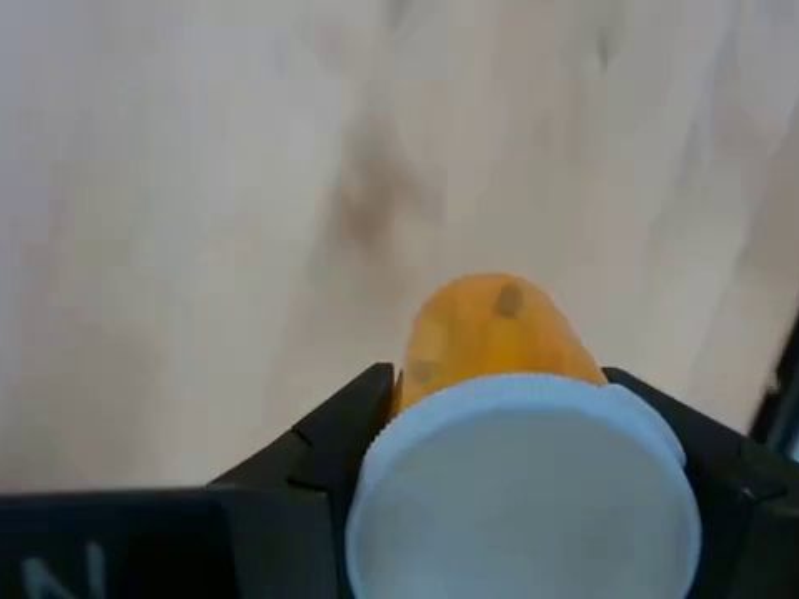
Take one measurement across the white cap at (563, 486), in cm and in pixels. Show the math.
Actual size ≈ 3.8 cm
Opposite edges: (357, 486), (689, 486)
Size in the image = 689 - 357 = 332 px
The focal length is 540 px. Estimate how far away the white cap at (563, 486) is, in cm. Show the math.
Distance from the camera = focal length · actual size / size in the image = 540 · 3.8 / 332 = 6.2 cm
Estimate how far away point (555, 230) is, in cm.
24.0
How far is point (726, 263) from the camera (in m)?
0.258
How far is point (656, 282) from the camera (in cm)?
25.3
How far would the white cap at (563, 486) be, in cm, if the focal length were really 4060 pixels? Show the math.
Distance from the camera = focal length · actual size / size in the image = 4060 · 3.8 / 332 = 46.5 cm
